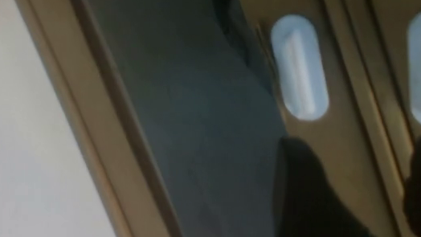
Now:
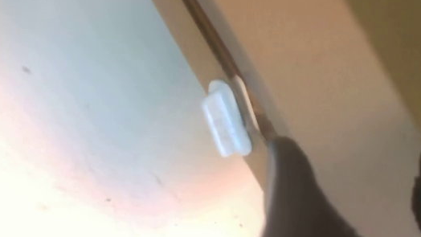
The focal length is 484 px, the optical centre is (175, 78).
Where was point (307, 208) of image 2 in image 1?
on the gripper
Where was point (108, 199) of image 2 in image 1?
out of view
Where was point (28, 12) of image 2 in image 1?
out of view
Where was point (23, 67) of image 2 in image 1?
out of view
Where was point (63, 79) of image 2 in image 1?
out of view
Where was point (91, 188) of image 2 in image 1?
out of view
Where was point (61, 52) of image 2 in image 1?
out of view
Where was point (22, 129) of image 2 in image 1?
out of view
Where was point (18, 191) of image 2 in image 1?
out of view
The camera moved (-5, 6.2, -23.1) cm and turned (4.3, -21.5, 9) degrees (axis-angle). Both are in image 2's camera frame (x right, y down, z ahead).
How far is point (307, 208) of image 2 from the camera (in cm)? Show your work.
Same point in image 1: it moves with the camera, so can't triangulate
Depth by eye: about 8.1 cm
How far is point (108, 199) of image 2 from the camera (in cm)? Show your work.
Same point in image 1: out of view, so can't triangulate
Depth by eye: about 33.5 cm
